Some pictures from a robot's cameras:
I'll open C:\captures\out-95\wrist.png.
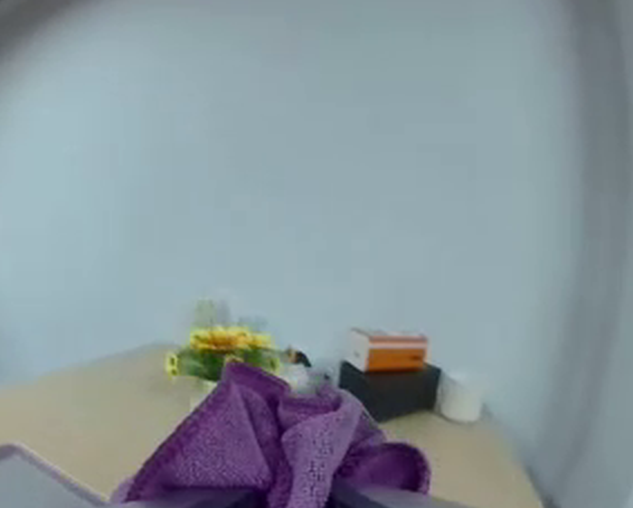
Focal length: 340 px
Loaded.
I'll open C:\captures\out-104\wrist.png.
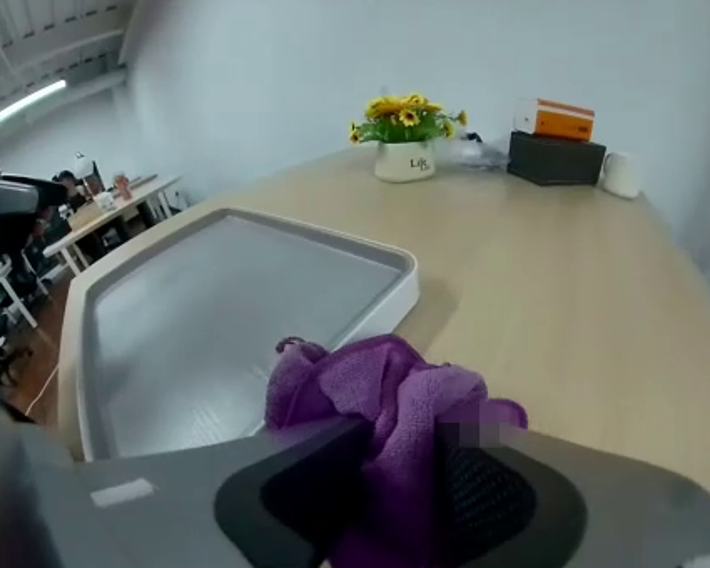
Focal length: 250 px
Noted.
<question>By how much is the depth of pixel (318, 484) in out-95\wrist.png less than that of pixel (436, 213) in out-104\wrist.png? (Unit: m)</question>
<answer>0.261 m</answer>
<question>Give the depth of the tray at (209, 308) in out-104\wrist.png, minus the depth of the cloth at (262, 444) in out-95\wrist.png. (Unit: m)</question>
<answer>0.137 m</answer>
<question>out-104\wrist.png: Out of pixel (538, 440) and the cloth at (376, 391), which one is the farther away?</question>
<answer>the cloth at (376, 391)</answer>
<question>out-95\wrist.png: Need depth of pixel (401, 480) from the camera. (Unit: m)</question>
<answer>approx. 0.093 m</answer>
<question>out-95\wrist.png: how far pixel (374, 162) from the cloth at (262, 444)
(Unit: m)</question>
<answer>approx. 0.870 m</answer>
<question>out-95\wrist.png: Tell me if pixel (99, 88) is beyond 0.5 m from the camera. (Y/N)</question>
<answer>Y</answer>
